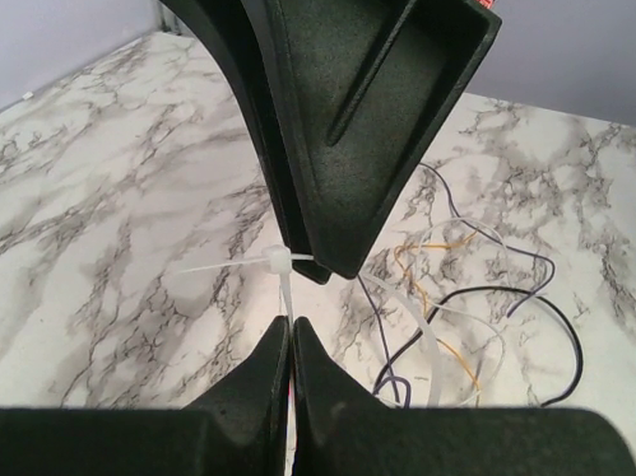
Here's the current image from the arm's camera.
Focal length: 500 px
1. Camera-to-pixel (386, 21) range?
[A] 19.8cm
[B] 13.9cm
[B]
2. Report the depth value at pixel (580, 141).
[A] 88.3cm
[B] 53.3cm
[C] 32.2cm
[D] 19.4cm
[B]
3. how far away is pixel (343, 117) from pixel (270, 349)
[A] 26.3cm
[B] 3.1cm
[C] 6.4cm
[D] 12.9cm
[C]
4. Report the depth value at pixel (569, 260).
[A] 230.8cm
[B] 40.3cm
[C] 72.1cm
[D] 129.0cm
[B]
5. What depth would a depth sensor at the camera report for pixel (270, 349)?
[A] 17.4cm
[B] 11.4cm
[B]
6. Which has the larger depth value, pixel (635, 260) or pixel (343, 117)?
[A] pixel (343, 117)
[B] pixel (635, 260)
[B]
